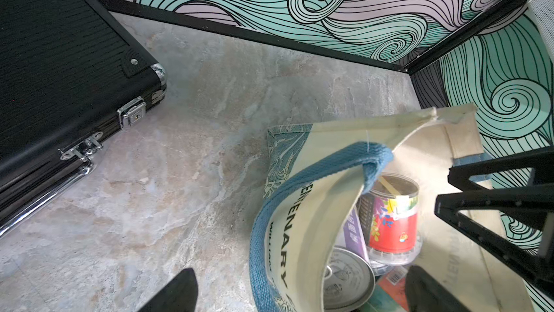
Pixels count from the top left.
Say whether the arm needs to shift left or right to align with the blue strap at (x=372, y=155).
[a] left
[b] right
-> [b] right
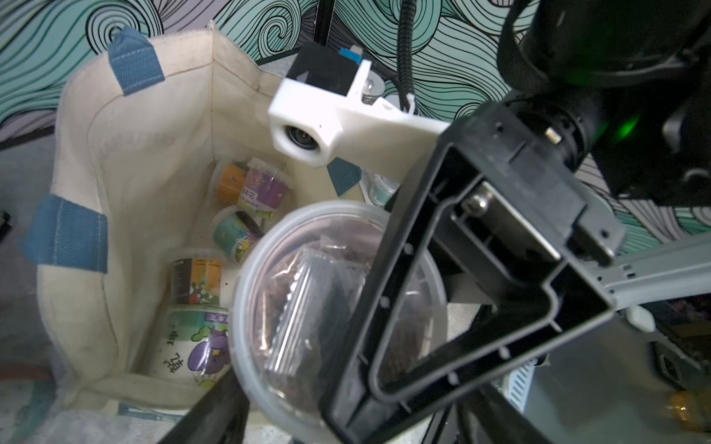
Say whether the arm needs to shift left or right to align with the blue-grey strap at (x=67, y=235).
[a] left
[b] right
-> [a] left
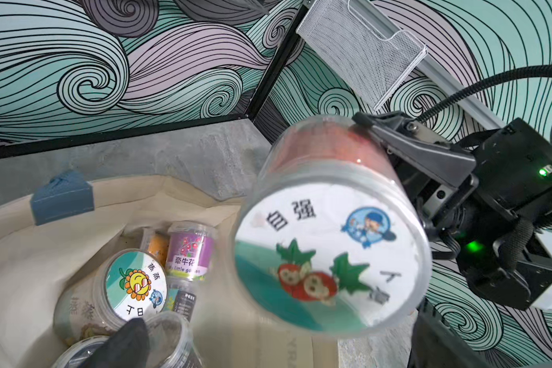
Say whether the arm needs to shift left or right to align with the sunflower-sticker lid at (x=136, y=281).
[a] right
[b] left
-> [b] left
